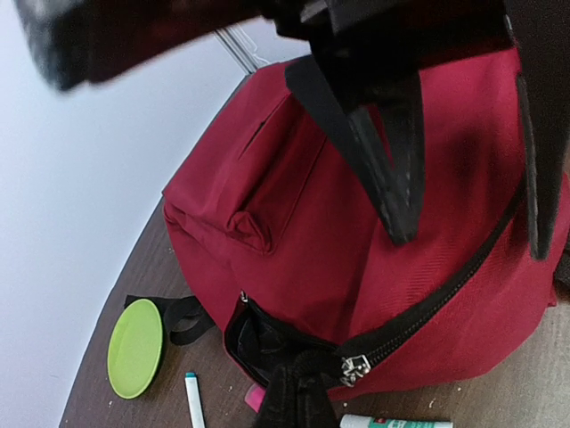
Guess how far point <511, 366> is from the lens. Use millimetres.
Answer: roughly 158 millimetres
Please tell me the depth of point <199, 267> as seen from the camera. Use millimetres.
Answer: roughly 282 millimetres
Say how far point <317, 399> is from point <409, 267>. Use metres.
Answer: roughly 0.061 metres
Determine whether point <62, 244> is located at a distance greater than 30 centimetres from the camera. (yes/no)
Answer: yes
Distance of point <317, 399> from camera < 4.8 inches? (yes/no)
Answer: yes
